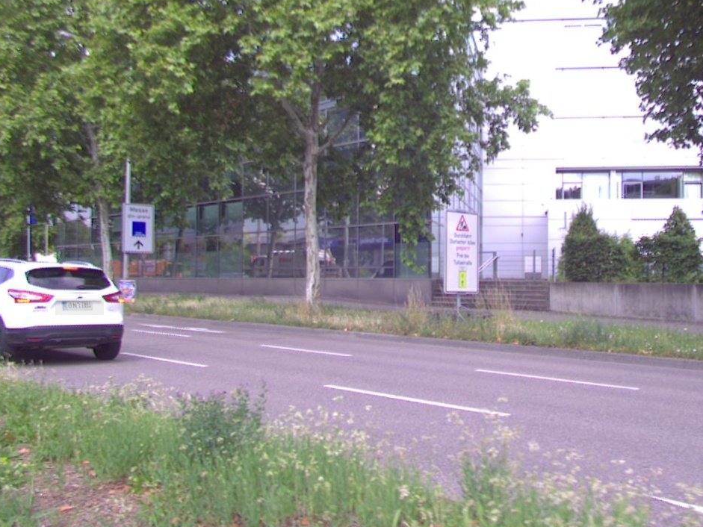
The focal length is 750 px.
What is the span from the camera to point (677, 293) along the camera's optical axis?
2306 centimetres

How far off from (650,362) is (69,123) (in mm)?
24454

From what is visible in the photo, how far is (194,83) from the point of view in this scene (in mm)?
17722

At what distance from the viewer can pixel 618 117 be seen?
51671mm

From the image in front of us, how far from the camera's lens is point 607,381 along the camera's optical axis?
10818 mm

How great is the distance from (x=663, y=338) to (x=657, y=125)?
43.6m

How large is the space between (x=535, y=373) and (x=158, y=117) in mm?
14745

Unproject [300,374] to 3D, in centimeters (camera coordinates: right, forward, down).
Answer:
(-74, 1181, 166)

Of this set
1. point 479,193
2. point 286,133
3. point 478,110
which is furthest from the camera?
point 286,133

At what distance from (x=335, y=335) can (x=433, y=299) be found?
42.8ft

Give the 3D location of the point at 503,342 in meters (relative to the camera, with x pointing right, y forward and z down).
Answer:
(3.21, 15.40, 1.63)

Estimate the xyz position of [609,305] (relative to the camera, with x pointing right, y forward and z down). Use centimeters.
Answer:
(903, 2504, 144)

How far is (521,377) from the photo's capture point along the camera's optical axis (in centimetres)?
1128

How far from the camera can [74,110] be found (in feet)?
101

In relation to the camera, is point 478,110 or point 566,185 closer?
point 478,110

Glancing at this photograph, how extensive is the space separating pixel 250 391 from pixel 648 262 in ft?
60.5

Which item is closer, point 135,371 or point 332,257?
point 135,371

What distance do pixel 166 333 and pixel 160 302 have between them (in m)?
0.41

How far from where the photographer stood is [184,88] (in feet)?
67.3

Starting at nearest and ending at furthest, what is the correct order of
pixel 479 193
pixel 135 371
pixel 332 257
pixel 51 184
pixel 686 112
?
1. pixel 135 371
2. pixel 479 193
3. pixel 51 184
4. pixel 686 112
5. pixel 332 257

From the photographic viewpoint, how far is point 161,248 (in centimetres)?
2987

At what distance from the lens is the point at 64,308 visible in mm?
10165

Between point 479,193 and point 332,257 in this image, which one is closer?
point 479,193
